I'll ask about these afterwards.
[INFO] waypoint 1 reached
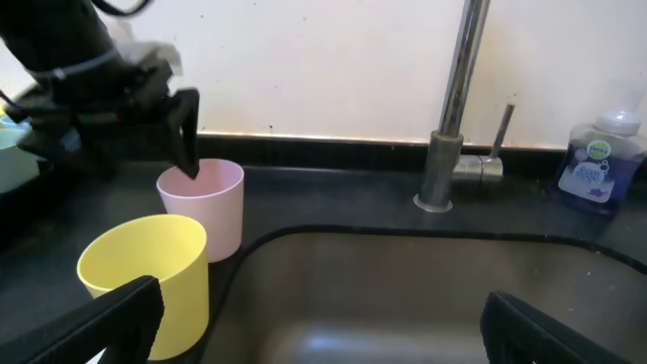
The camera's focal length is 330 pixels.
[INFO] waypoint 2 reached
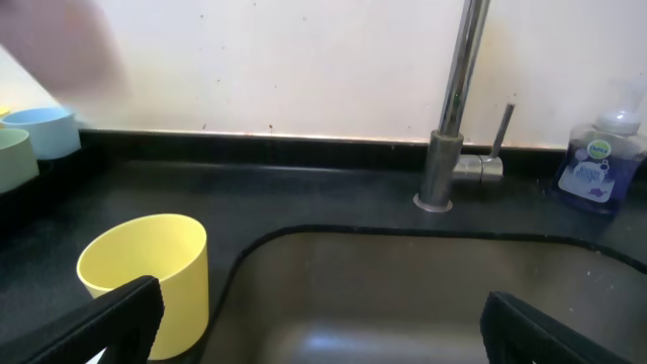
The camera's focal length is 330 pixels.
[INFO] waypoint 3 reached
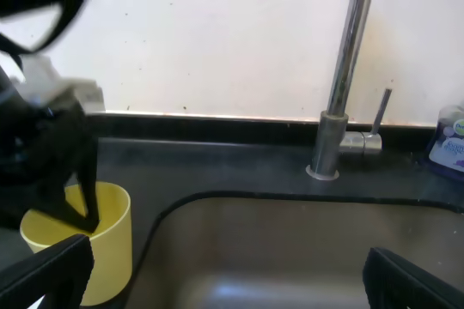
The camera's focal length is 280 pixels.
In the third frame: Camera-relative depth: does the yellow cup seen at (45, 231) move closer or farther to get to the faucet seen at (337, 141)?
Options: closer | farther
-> farther
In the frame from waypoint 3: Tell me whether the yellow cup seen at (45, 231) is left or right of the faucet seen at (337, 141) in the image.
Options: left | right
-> left
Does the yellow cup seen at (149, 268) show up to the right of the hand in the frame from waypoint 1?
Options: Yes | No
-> No
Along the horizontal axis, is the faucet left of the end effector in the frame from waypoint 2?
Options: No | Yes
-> No
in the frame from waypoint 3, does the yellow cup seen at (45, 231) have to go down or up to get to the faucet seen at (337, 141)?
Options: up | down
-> up
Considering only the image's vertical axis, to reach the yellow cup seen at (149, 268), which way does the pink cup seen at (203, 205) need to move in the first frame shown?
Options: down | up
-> down
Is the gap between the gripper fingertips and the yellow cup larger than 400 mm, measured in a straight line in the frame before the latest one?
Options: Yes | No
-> No
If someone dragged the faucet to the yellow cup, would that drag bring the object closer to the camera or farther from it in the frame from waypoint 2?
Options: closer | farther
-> closer
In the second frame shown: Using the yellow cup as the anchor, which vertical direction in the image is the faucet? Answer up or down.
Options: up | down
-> up
